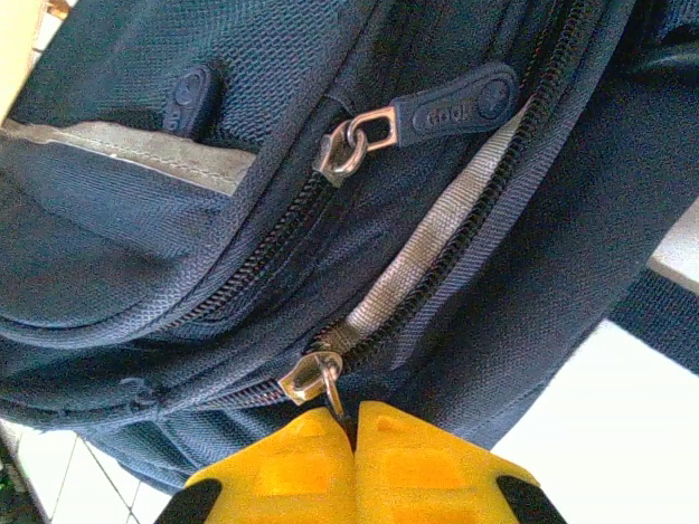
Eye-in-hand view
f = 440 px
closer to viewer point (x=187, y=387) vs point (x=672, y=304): point (x=187, y=387)
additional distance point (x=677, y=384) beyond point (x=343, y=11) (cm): 6.6
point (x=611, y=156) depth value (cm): 12.0
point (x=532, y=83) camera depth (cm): 9.7
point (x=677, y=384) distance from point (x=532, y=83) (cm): 12.4
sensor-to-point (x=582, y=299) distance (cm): 11.3
